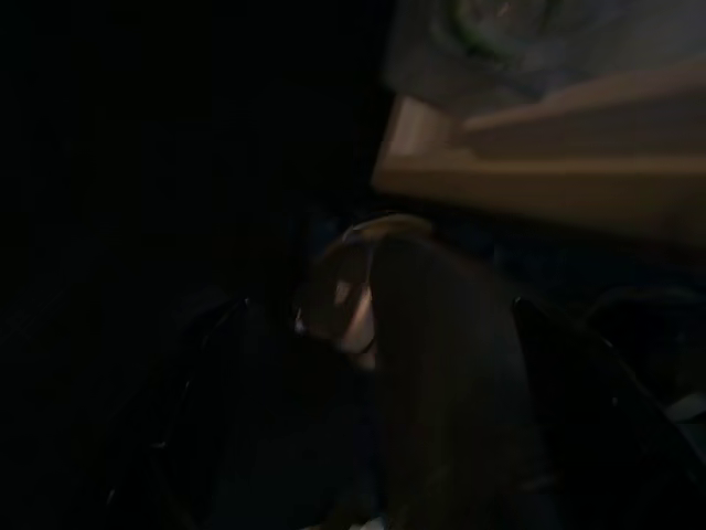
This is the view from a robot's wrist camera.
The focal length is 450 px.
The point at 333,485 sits 0.807 m from the camera.
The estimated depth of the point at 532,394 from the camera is 0.098 m.
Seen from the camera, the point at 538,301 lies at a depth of 0.102 m.
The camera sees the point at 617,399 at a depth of 0.072 m.
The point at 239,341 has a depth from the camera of 0.101 m.
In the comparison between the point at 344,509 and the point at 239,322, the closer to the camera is the point at 239,322.
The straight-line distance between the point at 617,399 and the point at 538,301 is 0.033 m.
